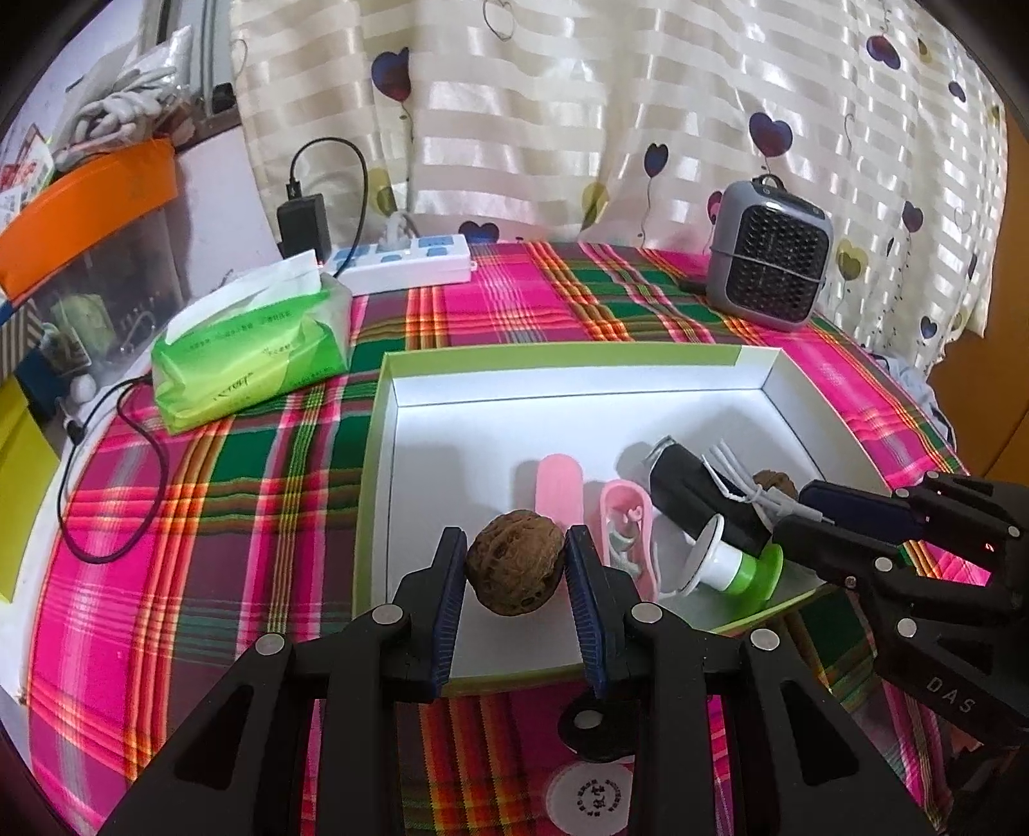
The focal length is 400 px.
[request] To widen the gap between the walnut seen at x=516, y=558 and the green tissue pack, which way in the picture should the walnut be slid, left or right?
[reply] right
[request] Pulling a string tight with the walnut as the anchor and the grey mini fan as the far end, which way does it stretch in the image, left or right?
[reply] right
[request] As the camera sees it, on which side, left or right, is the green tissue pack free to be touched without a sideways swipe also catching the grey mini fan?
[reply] left
